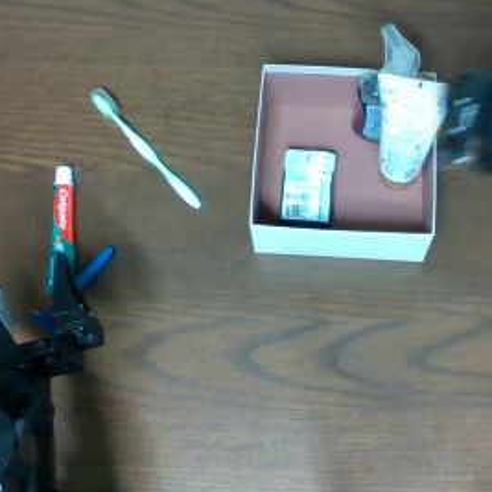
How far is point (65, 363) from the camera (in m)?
0.72
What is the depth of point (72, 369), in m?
0.74
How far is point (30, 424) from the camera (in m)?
0.67
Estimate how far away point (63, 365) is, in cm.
72.6
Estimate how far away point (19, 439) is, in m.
0.60
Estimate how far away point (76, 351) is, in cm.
73.2
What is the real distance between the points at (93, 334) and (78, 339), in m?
0.02
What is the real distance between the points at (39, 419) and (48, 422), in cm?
1.1
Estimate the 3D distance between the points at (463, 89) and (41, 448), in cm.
42.8
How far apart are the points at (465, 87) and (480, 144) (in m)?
0.04
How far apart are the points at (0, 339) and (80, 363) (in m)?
0.07
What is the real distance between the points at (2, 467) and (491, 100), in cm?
42.4
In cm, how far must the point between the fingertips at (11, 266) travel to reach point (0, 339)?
8.6
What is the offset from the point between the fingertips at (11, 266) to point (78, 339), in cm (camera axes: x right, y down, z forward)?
6.7, 6.3, -2.7
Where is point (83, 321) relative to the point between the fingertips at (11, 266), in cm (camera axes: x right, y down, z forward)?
7.6, 4.5, -4.5
